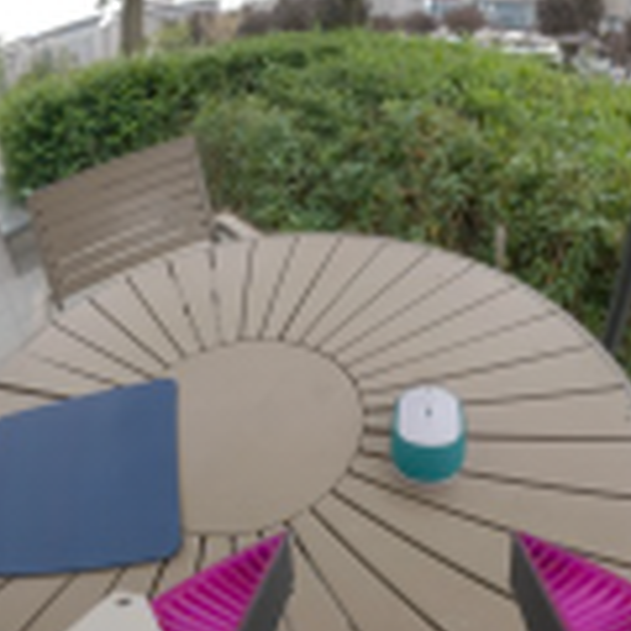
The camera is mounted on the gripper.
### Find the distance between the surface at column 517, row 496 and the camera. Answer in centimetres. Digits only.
30.9

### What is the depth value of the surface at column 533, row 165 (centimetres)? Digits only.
155.4

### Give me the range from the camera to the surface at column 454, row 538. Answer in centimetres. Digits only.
28.9

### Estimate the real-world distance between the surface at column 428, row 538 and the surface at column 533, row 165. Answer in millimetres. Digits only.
1639

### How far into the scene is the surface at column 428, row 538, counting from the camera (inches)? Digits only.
11.5

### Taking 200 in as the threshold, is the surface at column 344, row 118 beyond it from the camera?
no

